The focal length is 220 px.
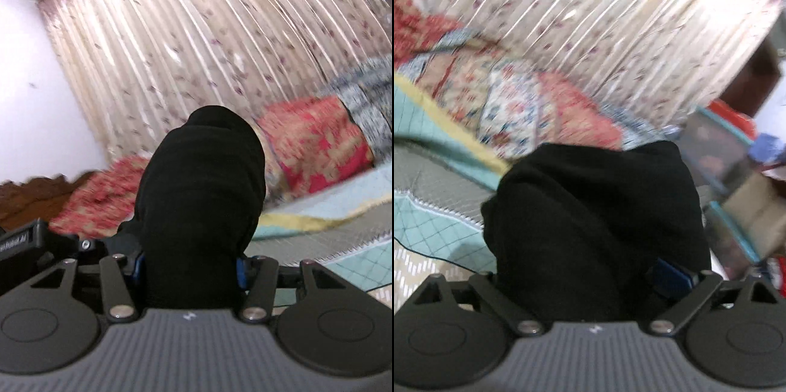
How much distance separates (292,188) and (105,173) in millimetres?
1122

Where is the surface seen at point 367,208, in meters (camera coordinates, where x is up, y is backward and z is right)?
(-0.026, -0.327, 0.318)

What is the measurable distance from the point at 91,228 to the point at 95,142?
2.776ft

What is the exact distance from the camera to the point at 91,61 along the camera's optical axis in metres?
1.281

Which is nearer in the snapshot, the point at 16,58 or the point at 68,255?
the point at 68,255

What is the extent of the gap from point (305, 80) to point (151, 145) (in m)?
1.048

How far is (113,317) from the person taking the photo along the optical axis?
0.051 m

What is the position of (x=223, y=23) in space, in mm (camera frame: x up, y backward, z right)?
(930, -941, 158)

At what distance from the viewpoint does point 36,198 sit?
991mm

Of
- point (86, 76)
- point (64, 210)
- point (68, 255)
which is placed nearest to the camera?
point (68, 255)

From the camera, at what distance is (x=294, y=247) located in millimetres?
392

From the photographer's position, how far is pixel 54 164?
119.9cm

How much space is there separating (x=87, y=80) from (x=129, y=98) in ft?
1.358

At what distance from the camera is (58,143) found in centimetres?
124.2

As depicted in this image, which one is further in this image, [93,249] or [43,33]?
[43,33]

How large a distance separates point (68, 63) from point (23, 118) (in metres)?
0.648

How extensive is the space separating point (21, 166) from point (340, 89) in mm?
1521

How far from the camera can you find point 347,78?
0.547 metres

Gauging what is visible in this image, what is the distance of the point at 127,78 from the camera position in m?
1.285

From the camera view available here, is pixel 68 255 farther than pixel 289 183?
No

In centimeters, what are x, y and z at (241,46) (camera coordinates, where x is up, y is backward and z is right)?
(78.8, -97.7, 25.2)

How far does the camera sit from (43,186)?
105.8 centimetres

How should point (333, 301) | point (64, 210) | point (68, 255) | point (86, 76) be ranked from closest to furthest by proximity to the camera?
point (333, 301) < point (68, 255) < point (64, 210) < point (86, 76)
